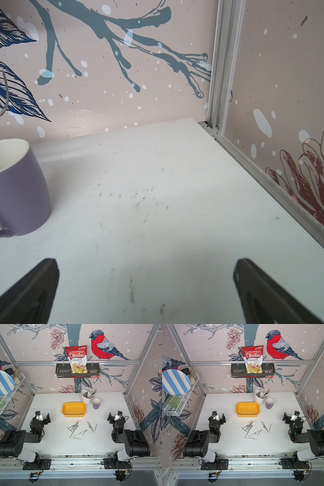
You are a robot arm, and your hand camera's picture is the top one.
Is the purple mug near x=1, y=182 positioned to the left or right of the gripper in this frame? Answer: Left
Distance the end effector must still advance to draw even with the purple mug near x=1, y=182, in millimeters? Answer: 106 millimeters
